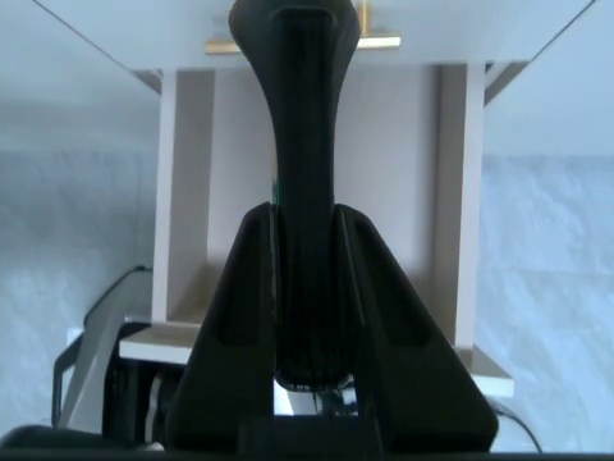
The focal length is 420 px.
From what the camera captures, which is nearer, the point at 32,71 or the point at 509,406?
the point at 32,71

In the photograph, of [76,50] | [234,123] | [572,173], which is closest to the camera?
[76,50]

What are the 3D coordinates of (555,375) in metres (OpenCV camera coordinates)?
(0.533, 0.313, 0.939)

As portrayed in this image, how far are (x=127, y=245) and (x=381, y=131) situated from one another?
0.77 meters

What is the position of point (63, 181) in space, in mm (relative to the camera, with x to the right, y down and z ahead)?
(-655, -132, 1065)

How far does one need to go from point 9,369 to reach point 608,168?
60.46 inches

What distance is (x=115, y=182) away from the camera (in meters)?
1.06

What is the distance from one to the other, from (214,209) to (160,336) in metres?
0.21

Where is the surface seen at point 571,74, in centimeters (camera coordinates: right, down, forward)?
(24.2, -14.4, 40.3)

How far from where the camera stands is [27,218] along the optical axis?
1072 millimetres

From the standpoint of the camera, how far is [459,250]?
46.2 cm

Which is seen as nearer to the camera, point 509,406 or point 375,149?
point 375,149

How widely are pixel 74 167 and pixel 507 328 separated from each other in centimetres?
112.5

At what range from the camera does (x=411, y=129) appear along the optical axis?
0.59 m

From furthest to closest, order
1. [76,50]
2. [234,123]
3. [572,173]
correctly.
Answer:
1. [572,173]
2. [234,123]
3. [76,50]

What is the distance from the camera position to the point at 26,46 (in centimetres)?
31.2

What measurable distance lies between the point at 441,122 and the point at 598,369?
71.7 cm

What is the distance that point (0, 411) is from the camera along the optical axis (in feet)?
3.59

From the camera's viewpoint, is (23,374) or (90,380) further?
(23,374)

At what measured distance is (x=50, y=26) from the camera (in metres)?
0.28

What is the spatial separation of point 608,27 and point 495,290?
2.359 feet

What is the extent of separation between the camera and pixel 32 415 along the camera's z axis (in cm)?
109.1

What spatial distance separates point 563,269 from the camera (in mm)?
919
